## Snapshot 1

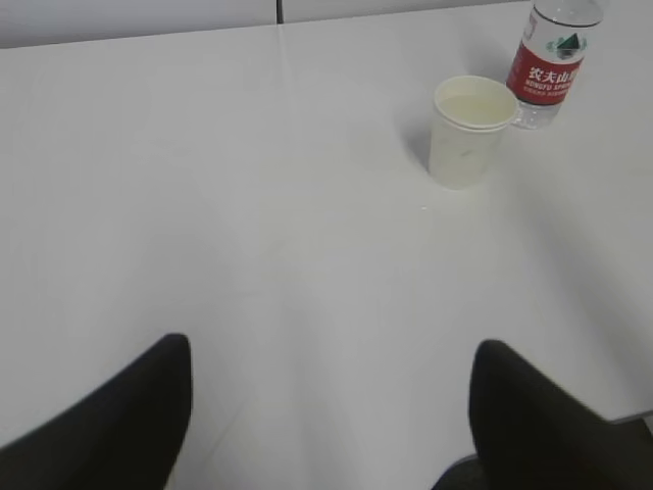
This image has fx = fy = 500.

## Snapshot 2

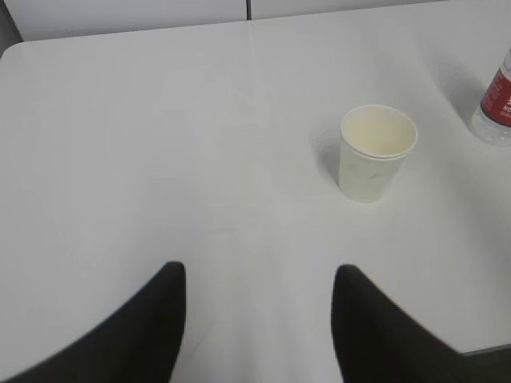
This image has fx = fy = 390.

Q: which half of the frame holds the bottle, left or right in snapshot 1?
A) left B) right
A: B
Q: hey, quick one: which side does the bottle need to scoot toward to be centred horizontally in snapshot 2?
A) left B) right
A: A
